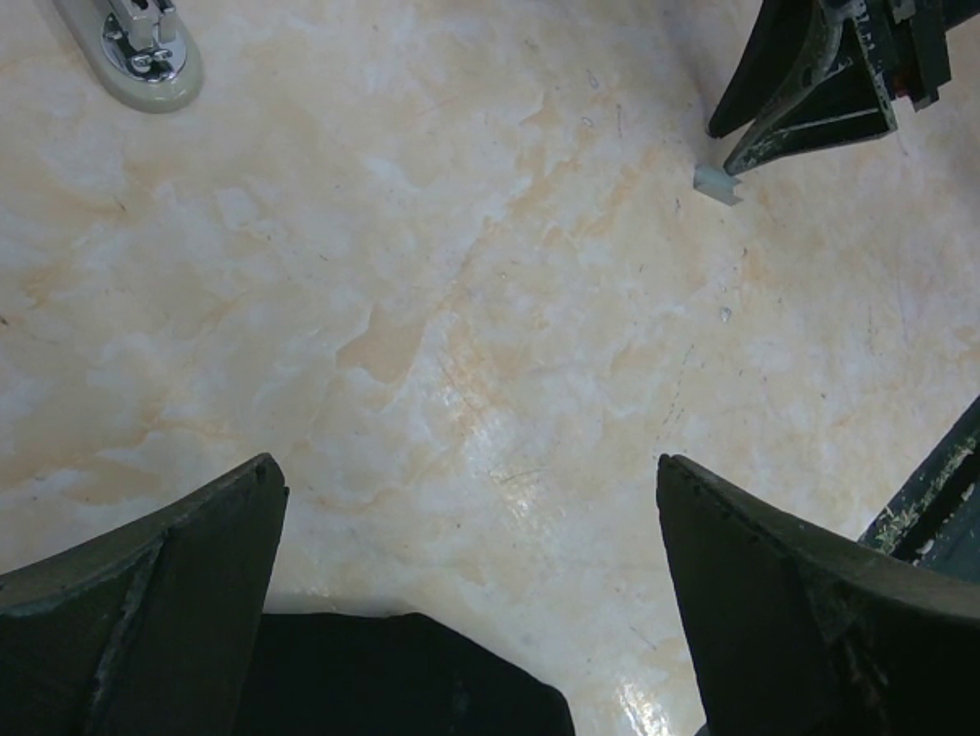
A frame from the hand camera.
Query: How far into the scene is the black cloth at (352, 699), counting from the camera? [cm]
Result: The range from the camera to the black cloth is 22.9 cm.
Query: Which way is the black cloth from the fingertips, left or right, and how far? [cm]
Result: Relative to the jaws, the side-to-side position of the black cloth is 4.2 cm left.
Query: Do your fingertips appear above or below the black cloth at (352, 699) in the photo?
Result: In the photo, the fingertips are above the black cloth at (352, 699).
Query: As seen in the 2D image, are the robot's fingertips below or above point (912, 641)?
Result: In the 2D image, the robot's fingertips are above point (912, 641).
